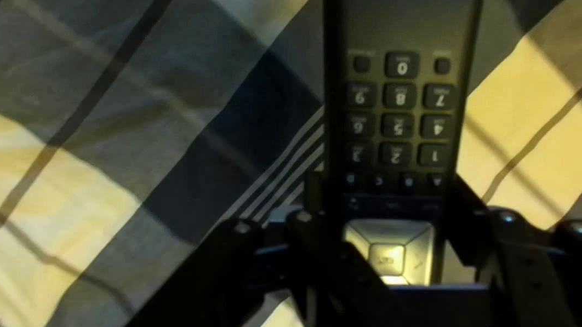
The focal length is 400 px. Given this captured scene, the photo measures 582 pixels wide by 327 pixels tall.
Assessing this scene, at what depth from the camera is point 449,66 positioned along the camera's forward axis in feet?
0.42

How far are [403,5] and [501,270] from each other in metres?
0.08

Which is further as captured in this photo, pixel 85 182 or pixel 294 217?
pixel 85 182

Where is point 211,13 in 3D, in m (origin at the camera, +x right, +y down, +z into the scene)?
(-0.057, -0.109, 0.291)

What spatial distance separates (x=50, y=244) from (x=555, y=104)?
0.45 metres

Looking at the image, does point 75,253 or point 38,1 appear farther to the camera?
point 75,253

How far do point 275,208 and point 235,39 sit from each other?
5.61 inches

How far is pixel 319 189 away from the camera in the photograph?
0.15m

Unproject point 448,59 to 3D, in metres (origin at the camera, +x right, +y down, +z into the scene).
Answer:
(0.051, -0.034, 0.128)

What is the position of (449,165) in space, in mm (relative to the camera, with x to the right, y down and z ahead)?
(56, 1, 139)

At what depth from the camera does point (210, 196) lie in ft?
1.11

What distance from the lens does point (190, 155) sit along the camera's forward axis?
0.33 m

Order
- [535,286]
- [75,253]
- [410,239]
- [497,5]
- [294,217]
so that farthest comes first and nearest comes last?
[75,253], [497,5], [410,239], [294,217], [535,286]

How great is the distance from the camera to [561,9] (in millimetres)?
315

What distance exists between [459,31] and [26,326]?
1.340 feet

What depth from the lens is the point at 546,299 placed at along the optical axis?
81 mm

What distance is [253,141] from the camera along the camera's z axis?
12.85 inches

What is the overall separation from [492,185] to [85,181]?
35.0 centimetres

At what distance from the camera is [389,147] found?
0.446 feet

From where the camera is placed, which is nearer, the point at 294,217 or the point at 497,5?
the point at 294,217

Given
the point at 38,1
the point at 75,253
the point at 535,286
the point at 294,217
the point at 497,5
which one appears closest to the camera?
the point at 535,286

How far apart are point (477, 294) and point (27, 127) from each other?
324mm

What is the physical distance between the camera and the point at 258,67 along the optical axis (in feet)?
1.01
